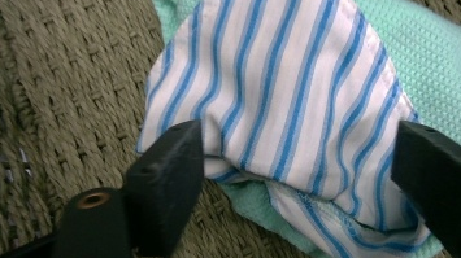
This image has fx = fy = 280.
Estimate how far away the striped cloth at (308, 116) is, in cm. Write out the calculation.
Physical size ≈ 7.6 cm
Edges: (268, 190), (364, 18)
Apparent size = √((364 − 268)² + (190 − 18)²) = 197 px
Depth = focal length × physical size ÷ apparent size = 280 × 7.6 ÷ 197 = 10.8 cm
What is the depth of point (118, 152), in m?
0.138
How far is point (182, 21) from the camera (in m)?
0.119
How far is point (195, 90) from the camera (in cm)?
11.1
